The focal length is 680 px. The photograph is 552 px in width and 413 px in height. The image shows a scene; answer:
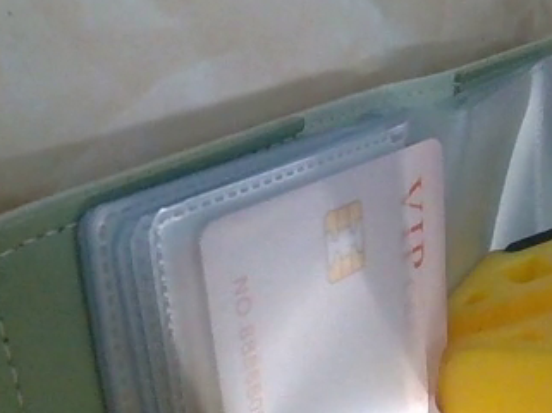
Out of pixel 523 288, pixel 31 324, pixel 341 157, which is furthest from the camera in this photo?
pixel 523 288

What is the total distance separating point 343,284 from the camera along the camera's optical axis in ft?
0.337

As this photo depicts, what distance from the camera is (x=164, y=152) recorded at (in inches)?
3.63

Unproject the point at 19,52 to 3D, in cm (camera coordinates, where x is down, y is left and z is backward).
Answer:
(-1.7, 2.9, -7.6)

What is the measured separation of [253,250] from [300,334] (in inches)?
0.65

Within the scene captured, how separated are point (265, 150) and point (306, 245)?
0.048ft

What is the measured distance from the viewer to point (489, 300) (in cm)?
13.4

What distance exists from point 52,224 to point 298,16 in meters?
0.054

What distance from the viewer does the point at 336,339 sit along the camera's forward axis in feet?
0.339

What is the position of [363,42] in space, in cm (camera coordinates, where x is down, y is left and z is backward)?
(-2.9, -1.5, -12.2)

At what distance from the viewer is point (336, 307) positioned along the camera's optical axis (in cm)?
10.2

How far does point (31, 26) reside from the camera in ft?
0.250

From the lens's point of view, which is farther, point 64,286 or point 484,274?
point 484,274

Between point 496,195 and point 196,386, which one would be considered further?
point 496,195

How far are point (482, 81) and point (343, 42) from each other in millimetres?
38

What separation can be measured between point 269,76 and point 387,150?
0.071ft

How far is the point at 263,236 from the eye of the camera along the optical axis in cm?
8.9

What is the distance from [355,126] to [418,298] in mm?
33

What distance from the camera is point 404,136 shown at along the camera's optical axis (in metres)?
0.111

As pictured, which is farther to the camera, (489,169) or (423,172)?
(489,169)

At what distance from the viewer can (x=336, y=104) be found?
0.387ft

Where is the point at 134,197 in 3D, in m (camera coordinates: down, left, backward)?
(-0.001, 0.017, -0.081)

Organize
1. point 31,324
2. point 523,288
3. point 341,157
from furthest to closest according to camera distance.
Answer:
point 523,288
point 341,157
point 31,324
